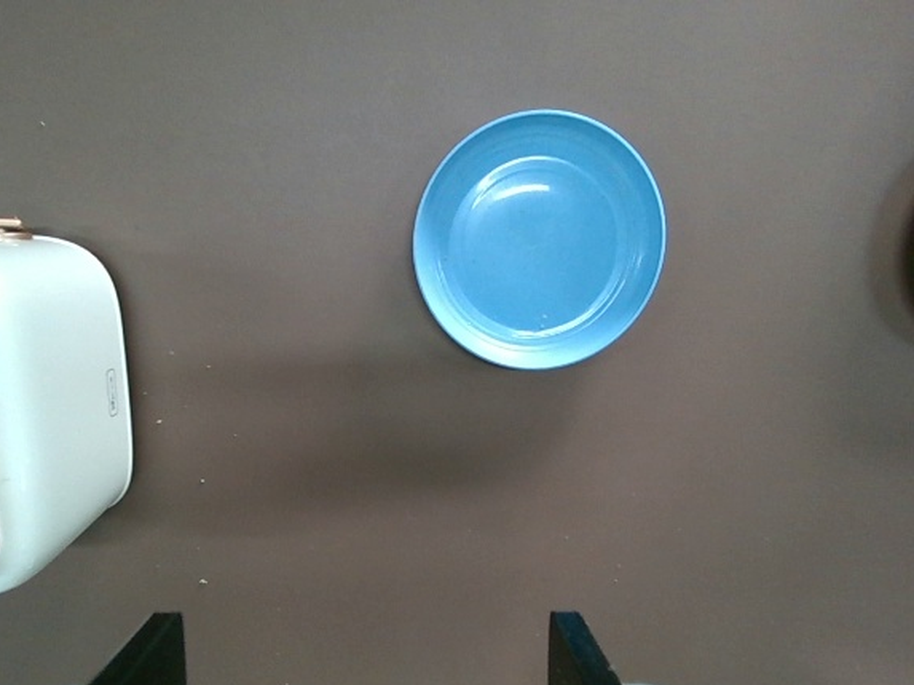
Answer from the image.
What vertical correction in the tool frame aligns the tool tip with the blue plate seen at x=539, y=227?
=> Just 16.3 cm up.
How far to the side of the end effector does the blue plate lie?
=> 11.5 cm to the right, approximately.
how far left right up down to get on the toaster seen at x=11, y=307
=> 22.6 cm to the left and 9.3 cm up in the end effector's frame.
